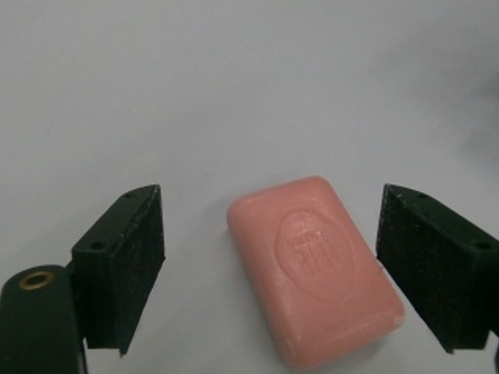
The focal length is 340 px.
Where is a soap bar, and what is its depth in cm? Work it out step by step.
Pixel: (327, 298)
Endpoints: (281, 184), (350, 351)
Size in the image = sqrt((350 - 281)^2 + (351 - 184)^2) = 181 px
Real size ≈ 7.5 cm
Depth = focal length * real size / size in the image = 340 * 7.5 / 181 = 14.1 cm
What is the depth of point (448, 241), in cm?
7.3
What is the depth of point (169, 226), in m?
0.177
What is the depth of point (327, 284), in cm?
13.7
